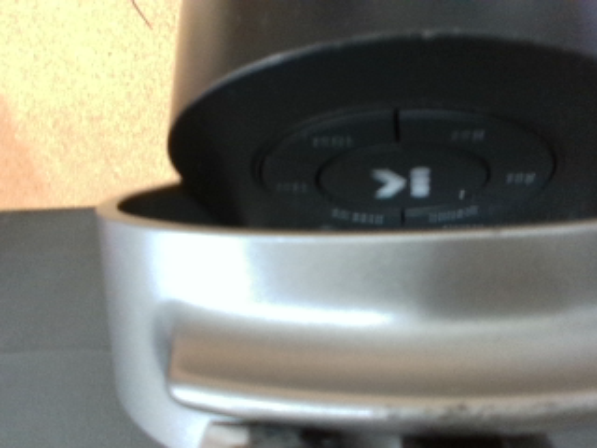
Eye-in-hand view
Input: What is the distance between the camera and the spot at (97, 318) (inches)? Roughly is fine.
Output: 20
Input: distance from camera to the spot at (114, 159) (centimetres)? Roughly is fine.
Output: 59
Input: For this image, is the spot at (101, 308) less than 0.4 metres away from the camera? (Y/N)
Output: N
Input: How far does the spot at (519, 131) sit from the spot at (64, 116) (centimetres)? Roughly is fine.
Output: 49
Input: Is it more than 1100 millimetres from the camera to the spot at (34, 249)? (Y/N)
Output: N
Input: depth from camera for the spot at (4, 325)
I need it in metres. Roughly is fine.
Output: 0.53
